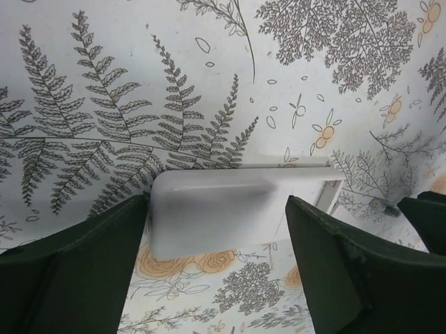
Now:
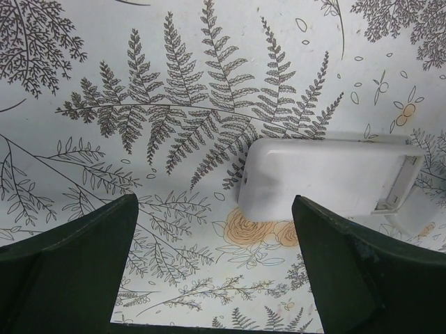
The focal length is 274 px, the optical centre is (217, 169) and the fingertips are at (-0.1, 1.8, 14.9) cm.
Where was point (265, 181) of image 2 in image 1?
[174, 219]
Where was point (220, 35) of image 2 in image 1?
[101, 55]
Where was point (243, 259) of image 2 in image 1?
[162, 291]
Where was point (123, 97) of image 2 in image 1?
out of view
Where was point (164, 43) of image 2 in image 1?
[24, 64]
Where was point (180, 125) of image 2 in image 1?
[63, 160]
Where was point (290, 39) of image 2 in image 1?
[192, 60]
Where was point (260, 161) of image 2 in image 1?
[164, 198]
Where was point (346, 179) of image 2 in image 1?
[265, 208]
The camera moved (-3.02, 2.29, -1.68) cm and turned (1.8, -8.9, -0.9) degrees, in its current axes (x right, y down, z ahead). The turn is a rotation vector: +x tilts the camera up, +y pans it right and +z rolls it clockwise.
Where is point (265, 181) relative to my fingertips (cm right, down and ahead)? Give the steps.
Same point in image 1: (174, 219)
Lens distortion: small
With the camera's turn undone = (174, 219) rotated by (-1.8, 8.9, 0.9) degrees = (216, 227)
Parallax in x = 216 - 265 = -49 px
Pixels from centre = 216 - 217 = -1 px
Depth = (focal length * move right - pixels from centre * move ahead) / parallax = (274 * (-3.02) - (-1) * (-1.68)) / (-49) = (-827.48 - 1.68) / (-49) = -829.16 / (-49) = 16.9 cm
Right of the camera = (x - centre x) * depth / focal length = (265 - 217) * 16.9 / 274 = 3.0 cm
Down from the camera = (y - centre y) * depth / focal length = (181 - 169) * 16.9 / 274 = 0.7 cm
Offset = (right, down, depth) - fingertips = (3.0, 0.7, 16.9) - (-0.1, 1.8, 14.9) = (3.1, -1.1, 2.0) cm
Would the fingertips close on that exact spot? no
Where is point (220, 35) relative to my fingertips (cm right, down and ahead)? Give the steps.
Same point in image 1: (101, 55)
Lens distortion: small
With the camera's turn undone = (101, 55) rotated by (-1.8, 8.9, 0.9) degrees = (151, 69)
Parallax in x = 151 - 220 = -69 px
Pixels from centre = 151 - 217 = -66 px
Depth = (focal length * move right - pixels from centre * move ahead) / parallax = (274 * (-3.02) - (-66) * (-1.68)) / (-69) = (-827.48 - 110.88) / (-69) = -938.36 / (-69) = 13.6 cm
Right of the camera = (x - centre x) * depth / focal length = (220 - 217) * 13.6 / 274 = 0.1 cm
Down from the camera = (y - centre y) * depth / focal length = (35 - 169) * 13.6 / 274 = -6.7 cm
Offset = (right, down, depth) - fingertips = (0.1, -6.7, 13.6) - (-0.1, 1.8, 14.9) = (0.2, -8.5, -1.3) cm
Would the fingertips close on that exact spot? no
